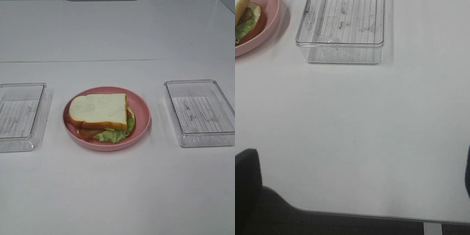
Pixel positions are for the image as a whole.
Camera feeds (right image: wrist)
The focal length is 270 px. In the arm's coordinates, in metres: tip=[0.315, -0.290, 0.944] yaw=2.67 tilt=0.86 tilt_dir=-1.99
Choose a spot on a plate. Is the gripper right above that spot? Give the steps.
Plate: pixel (269, 23)
Going straight down, the gripper lands at: (367, 211)
Error right in the image ≈ -0.169 m
Error up in the image ≈ 0.311 m
Image right, in the arm's axes = (cos(yaw), sin(yaw)) = (cos(2.67), sin(2.67)) = (-0.891, 0.454)
Image up, in the arm's axes = (-sin(yaw), cos(yaw)) = (-0.454, -0.891)
Move = error right * image right + error up * image up = -0.169 * (-0.891, 0.454) + 0.311 * (-0.454, -0.891) = (0.009, -0.354) m
Goal = tip + move = (0.315, -0.290) + (0.009, -0.354) = (0.324, -0.644) m
Length of the move = sqrt(0.009^2 + (-0.354)^2) = 0.354 m
Lined up (within 0.02 m)? 0.354 >= 0.02, so no
